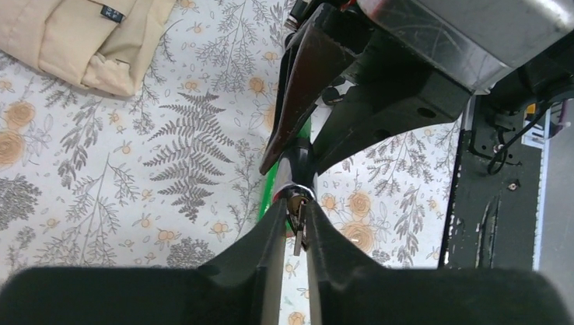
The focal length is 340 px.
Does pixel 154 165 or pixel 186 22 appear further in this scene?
pixel 186 22

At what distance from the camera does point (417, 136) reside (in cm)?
43.9

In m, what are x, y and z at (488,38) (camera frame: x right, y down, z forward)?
(0.045, -0.028, 0.072)

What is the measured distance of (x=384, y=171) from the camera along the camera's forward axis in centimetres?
42.3

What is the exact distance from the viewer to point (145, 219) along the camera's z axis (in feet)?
1.245

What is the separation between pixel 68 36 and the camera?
14.43 inches

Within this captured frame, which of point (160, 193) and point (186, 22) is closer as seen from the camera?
point (160, 193)

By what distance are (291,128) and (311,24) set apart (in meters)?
0.067

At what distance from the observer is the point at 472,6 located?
0.069 m

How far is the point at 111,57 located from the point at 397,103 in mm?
378

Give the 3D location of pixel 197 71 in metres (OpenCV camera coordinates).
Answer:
(-0.111, -0.114, 0.424)

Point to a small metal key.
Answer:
(299, 223)

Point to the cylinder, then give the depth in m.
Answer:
(298, 193), 0.151 m

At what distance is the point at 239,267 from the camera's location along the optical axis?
0.076 m

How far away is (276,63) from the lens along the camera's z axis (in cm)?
43.9

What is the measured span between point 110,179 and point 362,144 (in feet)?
1.047

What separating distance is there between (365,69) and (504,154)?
368mm

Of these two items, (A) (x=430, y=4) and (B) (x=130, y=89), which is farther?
(B) (x=130, y=89)

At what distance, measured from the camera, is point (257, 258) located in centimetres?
8.2
